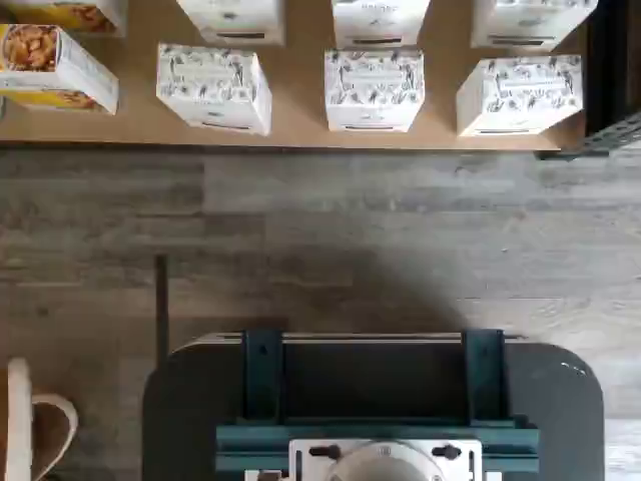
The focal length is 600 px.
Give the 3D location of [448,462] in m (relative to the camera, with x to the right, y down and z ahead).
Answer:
(0.107, 0.189, 0.546)

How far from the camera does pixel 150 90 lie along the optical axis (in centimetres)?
91.1

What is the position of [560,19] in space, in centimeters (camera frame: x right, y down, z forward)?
(29.7, -29.7, 78.0)

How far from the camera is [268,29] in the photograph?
2.807ft

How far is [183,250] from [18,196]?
280 millimetres

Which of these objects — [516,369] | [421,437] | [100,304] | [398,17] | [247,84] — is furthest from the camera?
[100,304]

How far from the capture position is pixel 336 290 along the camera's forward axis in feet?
3.153

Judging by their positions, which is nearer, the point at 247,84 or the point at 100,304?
the point at 247,84

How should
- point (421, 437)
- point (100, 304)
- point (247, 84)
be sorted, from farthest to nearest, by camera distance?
point (100, 304) > point (247, 84) > point (421, 437)

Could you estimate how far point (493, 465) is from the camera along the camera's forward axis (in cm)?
56.1

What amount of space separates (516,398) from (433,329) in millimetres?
345

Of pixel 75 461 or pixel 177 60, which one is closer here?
pixel 177 60

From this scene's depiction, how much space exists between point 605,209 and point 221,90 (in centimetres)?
61.8

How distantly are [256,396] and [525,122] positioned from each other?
19.20 inches

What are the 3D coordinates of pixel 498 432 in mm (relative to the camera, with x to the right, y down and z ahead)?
(156, 167, 561)

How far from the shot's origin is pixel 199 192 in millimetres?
971

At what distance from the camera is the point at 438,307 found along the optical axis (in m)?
0.955

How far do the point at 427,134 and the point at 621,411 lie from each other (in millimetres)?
522

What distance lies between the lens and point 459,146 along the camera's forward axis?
903 millimetres

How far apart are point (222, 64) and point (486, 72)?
31.6 cm

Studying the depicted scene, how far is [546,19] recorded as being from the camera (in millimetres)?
782

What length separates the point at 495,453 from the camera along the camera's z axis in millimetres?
562
